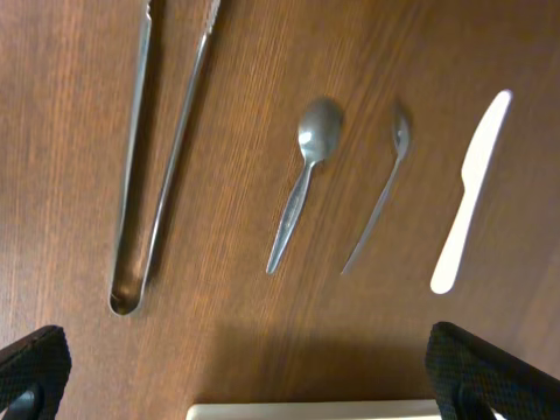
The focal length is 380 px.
closer to camera: the point at (282,251) or the point at (287,46)? Format: JSON
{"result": "point at (287,46)"}
What's the distance from my viewpoint to the point at (179,162)? [metres] Format: JSON
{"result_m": 0.240}
From the camera's point of view, is the point at (403,53) or the point at (196,63) farther away? Format: JSON
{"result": "point at (403,53)"}
What's the z-distance of the point at (428,334) from the camera? [metres] Format: JSON
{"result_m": 0.363}
How far from the camera would you say the point at (161,288) is? [metres] Format: JSON
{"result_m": 0.259}
What's the spatial distance between the point at (403,53) and the point at (428,334)? [metres] Format: JSON
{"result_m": 0.249}
